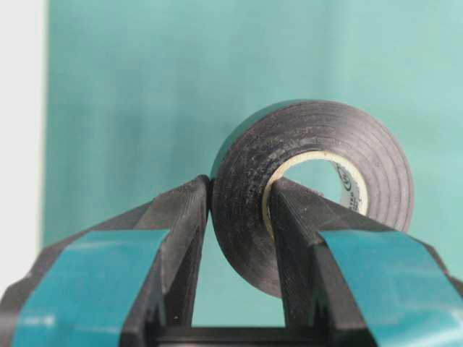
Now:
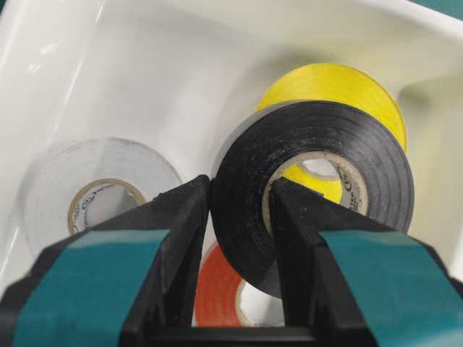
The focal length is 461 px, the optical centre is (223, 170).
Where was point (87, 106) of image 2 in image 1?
out of view
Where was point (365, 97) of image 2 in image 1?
out of view
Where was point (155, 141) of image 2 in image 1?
out of view
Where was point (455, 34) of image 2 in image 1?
out of view
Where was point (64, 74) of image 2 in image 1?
out of view
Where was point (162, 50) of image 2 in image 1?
out of view
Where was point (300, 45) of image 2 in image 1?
out of view
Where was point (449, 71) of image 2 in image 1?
out of view
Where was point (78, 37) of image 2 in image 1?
out of view
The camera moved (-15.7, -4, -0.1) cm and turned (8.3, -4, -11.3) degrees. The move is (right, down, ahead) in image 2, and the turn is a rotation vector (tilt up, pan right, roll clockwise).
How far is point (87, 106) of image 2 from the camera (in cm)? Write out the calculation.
Match in image 1: out of view, so can't triangulate
Depth by eye ≈ 22.9 cm
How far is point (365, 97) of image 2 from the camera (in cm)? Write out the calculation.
Match in image 1: out of view, so can't triangulate
Depth by eye ≈ 21.3 cm
